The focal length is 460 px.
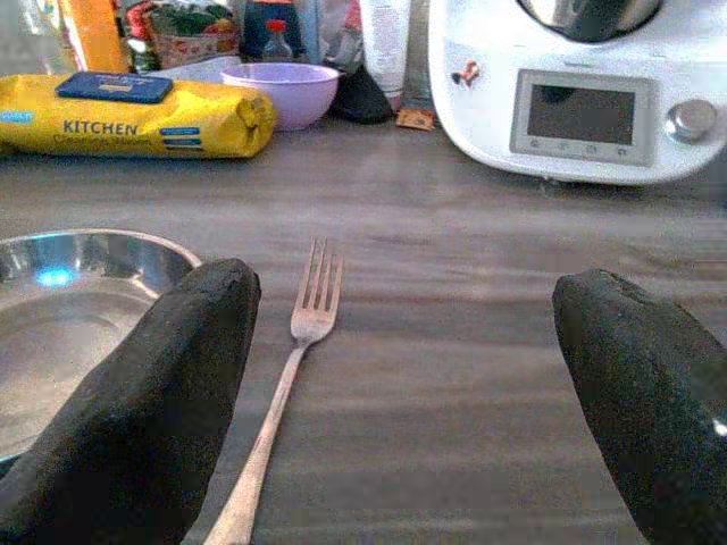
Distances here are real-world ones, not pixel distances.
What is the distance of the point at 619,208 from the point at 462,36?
217 millimetres

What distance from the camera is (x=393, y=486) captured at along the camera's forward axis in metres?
0.165

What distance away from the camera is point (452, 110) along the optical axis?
0.430m

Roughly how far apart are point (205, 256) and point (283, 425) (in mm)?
145

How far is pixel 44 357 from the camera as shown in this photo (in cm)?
21.1

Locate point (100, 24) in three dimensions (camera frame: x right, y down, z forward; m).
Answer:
(-0.295, -0.272, 0.524)

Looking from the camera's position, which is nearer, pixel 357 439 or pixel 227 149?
pixel 357 439

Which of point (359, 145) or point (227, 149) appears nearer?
point (227, 149)

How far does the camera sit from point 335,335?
23.5 centimetres

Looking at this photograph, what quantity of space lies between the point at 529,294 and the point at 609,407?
206 mm

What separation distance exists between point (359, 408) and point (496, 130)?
31.7 centimetres

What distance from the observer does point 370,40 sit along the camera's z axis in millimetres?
599

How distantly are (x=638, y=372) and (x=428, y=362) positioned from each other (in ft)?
0.505

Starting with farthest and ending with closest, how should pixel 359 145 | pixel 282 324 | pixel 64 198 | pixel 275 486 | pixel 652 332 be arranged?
pixel 359 145
pixel 64 198
pixel 282 324
pixel 275 486
pixel 652 332

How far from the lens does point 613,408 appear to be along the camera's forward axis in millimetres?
77

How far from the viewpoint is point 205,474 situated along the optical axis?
0.073 m

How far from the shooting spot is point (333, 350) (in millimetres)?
225

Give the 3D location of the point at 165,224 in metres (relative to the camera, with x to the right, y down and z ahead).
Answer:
(-0.141, -0.029, 0.333)

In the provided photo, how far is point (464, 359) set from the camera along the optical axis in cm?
22.4

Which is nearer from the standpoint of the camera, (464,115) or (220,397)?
(220,397)

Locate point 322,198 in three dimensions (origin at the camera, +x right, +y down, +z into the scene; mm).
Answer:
(-33, -56, 388)

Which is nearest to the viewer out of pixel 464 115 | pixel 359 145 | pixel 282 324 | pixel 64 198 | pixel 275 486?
pixel 275 486

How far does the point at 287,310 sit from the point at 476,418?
11.2cm
